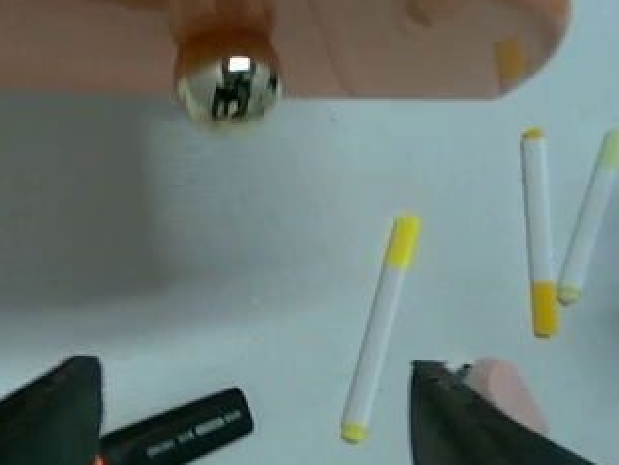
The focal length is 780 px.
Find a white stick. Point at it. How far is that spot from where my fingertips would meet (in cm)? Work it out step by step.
Where the fingertips would meet: at (252, 375), depth: about 14.9 cm
White stick: at (356, 424), depth: about 39.4 cm
Forward = object depth - fingertip depth = 39.4 - 14.9 = 24.5 cm
Right of the fingertips: about 4.3 cm
Down from the fingertips: about 5.2 cm
Total distance = sqrt(forward^2 + right^2 + down^2) = sqrt(24.5^2 + 4.3^2 + 5.2^2) = 25.4 cm
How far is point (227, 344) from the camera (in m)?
0.37
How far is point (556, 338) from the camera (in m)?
0.46
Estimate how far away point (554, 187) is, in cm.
47.6
